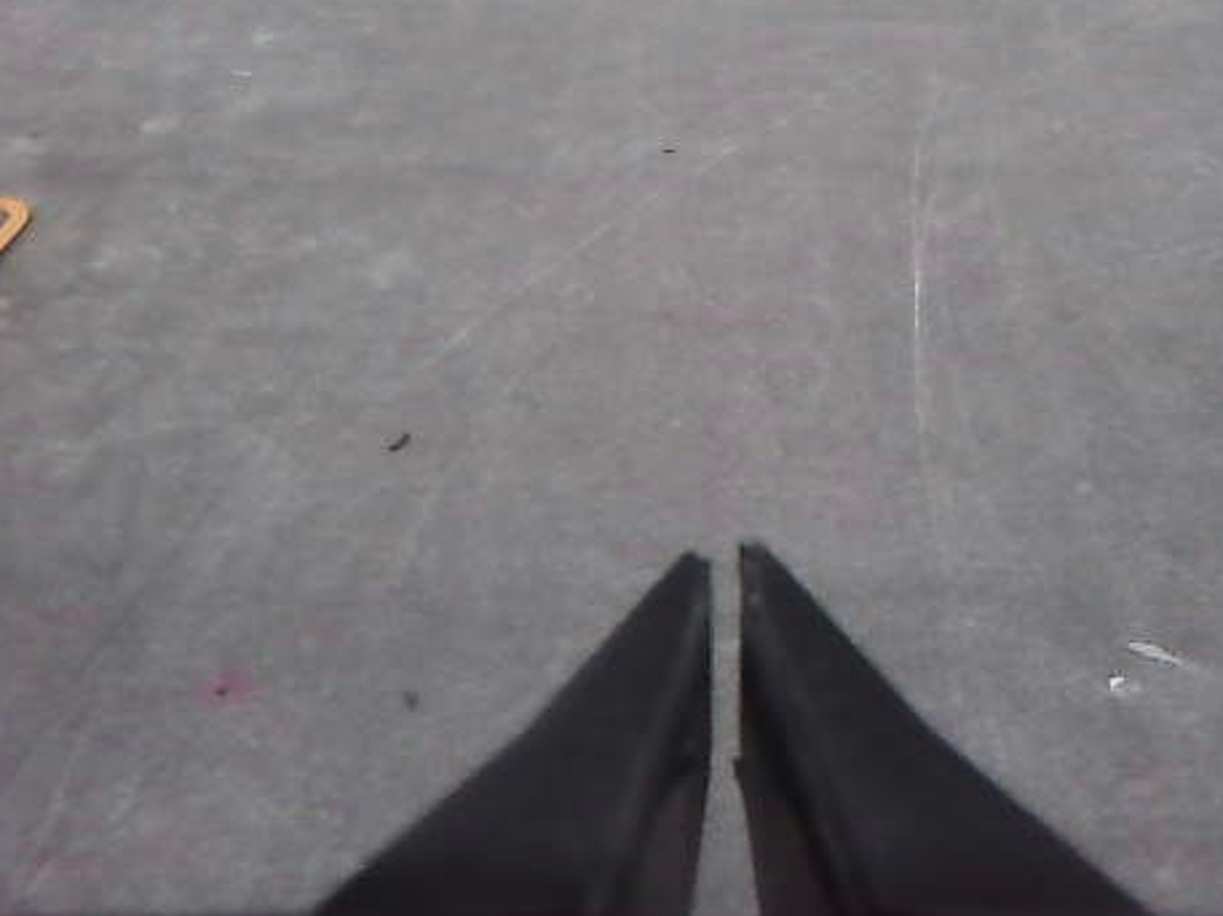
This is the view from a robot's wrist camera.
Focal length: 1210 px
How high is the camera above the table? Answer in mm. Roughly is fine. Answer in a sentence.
The lens's height over the table is 204 millimeters.

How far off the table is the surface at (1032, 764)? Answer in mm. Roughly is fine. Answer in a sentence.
The surface at (1032, 764) is 0 millimeters above the table.

